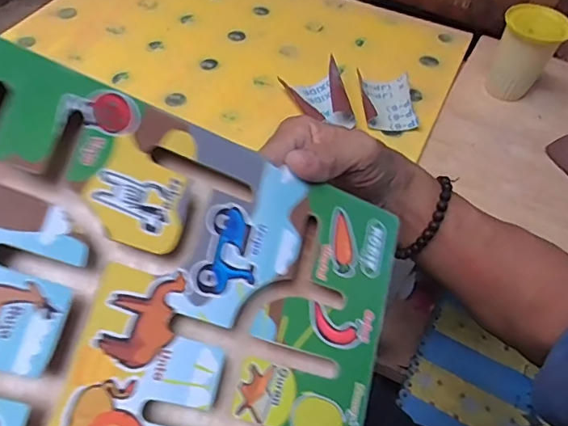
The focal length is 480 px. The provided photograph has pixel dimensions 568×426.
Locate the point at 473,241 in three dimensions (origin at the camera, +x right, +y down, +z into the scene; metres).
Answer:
(0.149, 0.023, 0.382)

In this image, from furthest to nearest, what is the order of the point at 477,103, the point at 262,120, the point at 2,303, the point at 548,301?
the point at 477,103
the point at 262,120
the point at 548,301
the point at 2,303

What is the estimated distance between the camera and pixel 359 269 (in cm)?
29.6

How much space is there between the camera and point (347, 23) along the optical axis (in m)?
0.771

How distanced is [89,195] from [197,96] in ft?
1.432

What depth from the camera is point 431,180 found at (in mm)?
381

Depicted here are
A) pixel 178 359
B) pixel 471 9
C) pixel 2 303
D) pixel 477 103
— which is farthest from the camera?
pixel 471 9

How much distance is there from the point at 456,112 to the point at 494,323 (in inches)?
13.39

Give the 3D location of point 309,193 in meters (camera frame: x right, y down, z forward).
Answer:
(0.015, -0.011, 0.291)

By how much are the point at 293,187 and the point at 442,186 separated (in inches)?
6.04

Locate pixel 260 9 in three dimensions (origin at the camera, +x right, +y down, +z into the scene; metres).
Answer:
(-0.038, -0.320, 0.790)

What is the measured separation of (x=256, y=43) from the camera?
2.389 ft

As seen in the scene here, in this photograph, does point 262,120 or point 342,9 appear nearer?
point 262,120

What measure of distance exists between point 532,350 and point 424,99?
0.381 meters

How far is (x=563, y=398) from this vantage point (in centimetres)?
35.6

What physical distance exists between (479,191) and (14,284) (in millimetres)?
514

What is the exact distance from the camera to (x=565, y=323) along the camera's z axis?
1.267 ft

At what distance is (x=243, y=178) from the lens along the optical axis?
0.276m

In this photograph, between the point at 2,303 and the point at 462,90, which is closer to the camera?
the point at 2,303

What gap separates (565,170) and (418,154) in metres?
0.179

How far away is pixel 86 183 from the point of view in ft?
0.776

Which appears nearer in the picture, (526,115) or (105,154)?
(105,154)

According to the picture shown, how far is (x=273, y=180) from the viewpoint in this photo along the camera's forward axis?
281 millimetres
